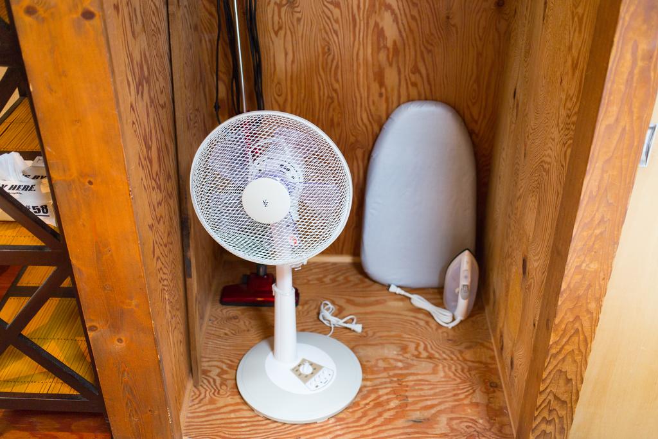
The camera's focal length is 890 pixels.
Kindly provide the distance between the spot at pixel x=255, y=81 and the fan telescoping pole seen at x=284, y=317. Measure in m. 0.67m.
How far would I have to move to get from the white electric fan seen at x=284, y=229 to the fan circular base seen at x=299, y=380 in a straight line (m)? 0.51m.
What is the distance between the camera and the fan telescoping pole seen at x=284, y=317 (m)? 2.29m.
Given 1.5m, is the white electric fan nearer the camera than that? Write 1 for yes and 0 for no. 0
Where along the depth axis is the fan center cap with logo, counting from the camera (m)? 1.96m.
